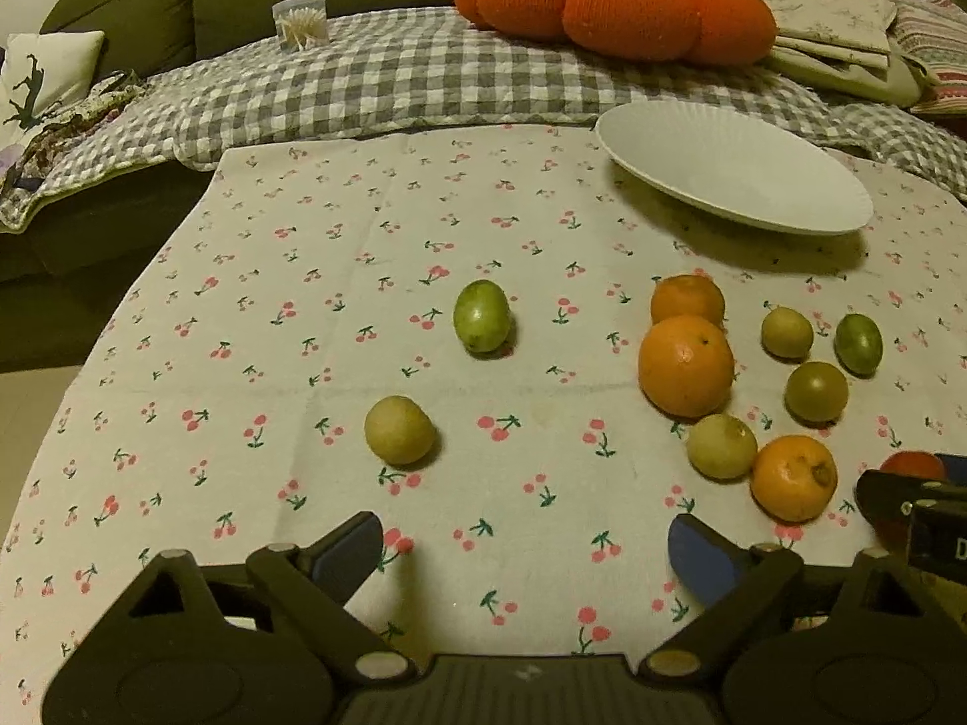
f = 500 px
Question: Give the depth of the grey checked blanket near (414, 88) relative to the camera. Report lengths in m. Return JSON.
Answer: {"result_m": 0.38}

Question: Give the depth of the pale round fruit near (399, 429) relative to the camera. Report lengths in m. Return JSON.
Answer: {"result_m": 0.18}

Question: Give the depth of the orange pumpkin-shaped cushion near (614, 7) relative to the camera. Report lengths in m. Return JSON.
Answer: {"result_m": 0.33}

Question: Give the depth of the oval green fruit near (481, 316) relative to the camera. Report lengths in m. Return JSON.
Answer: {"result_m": 0.22}

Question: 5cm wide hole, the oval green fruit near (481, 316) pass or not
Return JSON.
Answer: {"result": true}

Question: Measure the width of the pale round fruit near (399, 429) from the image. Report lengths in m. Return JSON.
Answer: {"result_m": 0.03}

